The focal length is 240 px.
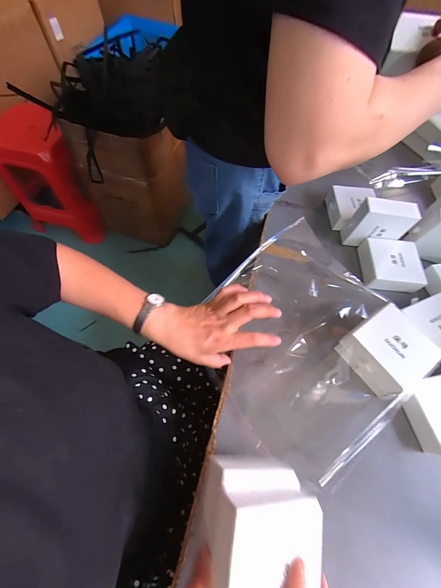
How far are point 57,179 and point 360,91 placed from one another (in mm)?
1275

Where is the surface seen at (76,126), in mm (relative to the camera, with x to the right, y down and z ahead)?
(-522, -608, 878)

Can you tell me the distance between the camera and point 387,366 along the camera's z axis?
31.9cm

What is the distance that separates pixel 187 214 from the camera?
127.9 centimetres

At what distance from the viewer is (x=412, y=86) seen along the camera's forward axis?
0.223 m

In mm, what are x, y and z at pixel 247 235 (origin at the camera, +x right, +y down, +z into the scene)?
(67, -141, 589)

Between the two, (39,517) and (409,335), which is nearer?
(39,517)

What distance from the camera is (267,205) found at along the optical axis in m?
0.510

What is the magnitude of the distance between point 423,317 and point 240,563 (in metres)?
0.416

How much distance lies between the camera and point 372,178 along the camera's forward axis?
1.991 feet

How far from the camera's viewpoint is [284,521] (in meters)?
0.217

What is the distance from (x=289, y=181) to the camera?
0.233m

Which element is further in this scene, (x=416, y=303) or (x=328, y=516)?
(x=416, y=303)

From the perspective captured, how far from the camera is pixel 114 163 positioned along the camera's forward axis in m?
0.937

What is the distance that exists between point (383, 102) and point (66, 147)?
112.6 cm

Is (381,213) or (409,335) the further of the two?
(381,213)

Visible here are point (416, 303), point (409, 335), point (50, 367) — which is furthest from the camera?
point (416, 303)

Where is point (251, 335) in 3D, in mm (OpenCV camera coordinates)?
(39, 52, 305)

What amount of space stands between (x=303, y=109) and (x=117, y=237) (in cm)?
136.8

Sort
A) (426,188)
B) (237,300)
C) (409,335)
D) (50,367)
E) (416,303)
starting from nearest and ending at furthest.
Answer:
(50,367) < (237,300) < (409,335) < (416,303) < (426,188)

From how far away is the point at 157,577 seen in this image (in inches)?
14.87

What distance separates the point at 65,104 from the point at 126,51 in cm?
53.6

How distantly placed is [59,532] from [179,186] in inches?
43.97
